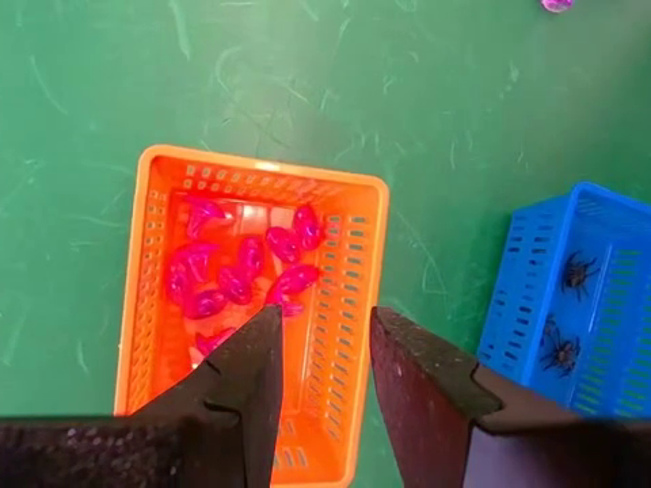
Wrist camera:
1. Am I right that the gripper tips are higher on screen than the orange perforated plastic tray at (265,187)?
No.
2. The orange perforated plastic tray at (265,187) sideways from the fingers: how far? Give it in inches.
left 0.9
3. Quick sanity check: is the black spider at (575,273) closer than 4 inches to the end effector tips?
No.
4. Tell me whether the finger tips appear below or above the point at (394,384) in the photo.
Above.
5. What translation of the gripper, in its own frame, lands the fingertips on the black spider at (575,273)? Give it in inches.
right 7.4, down 2.5 and forward 7.2
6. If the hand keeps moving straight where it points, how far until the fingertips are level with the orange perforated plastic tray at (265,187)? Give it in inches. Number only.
4.6
